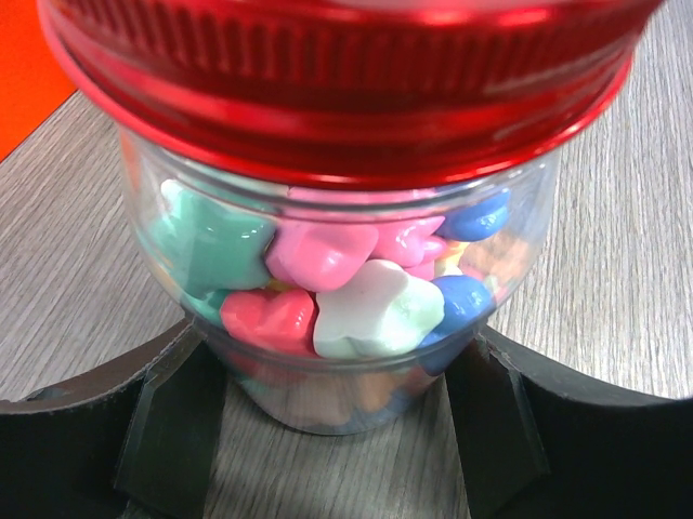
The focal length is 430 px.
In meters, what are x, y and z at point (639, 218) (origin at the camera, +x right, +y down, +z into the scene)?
(0.128, -0.019, 0.184)

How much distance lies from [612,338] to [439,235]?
0.395 feet

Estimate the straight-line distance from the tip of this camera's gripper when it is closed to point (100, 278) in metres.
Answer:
0.092

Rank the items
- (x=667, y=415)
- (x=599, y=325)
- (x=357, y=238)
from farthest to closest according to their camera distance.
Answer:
(x=599, y=325)
(x=357, y=238)
(x=667, y=415)

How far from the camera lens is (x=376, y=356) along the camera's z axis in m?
0.072

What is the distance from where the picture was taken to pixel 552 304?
16.2 centimetres

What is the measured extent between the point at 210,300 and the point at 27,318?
0.380ft

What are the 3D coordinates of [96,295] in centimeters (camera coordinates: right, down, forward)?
(-9.4, 1.3, 15.7)

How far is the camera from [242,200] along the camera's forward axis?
6.5cm

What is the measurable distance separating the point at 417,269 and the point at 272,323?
0.027 m

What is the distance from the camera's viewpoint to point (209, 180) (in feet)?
0.208

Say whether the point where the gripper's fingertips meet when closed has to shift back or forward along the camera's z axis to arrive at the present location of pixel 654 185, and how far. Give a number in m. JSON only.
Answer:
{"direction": "forward", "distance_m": 0.045}

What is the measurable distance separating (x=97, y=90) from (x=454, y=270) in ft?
0.203

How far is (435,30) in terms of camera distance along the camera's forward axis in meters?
0.042

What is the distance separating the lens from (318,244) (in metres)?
0.069

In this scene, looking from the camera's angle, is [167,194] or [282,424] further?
[282,424]

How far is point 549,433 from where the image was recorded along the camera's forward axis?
0.231 feet

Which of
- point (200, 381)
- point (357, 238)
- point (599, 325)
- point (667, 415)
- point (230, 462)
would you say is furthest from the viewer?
point (599, 325)

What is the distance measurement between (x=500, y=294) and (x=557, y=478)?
3.4 centimetres

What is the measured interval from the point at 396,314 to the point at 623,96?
228mm

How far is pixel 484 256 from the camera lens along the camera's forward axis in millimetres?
81

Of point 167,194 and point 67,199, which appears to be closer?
point 167,194

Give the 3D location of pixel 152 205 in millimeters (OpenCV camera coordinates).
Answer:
(-35, -10, 75)

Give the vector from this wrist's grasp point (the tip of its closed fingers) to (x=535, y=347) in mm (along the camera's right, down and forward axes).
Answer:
(72, 13, 4)

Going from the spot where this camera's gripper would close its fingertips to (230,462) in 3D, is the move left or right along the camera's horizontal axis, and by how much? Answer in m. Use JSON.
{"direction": "left", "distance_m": 0.033}

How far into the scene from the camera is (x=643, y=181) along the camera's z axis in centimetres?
19.5

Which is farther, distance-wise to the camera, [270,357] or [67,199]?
[67,199]
